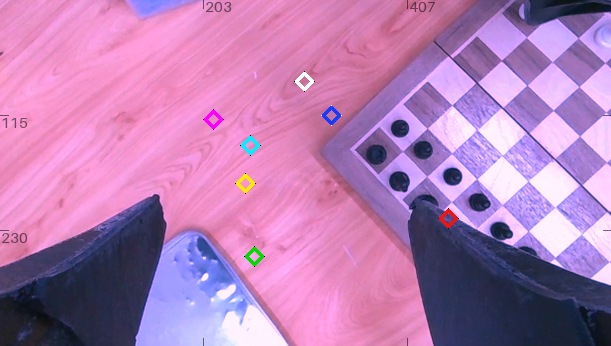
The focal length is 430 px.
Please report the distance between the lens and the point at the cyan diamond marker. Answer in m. 0.427 m.
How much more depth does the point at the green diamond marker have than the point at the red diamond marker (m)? 0.300 m.
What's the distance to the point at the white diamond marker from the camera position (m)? 0.422 m.
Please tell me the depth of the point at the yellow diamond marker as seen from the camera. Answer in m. 0.426 m.
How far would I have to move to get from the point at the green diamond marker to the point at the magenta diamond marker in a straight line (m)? 0.143 m.
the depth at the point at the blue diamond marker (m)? 0.419 m.
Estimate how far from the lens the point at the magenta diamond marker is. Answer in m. 0.431 m.
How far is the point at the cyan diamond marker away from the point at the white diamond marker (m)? 0.083 m.
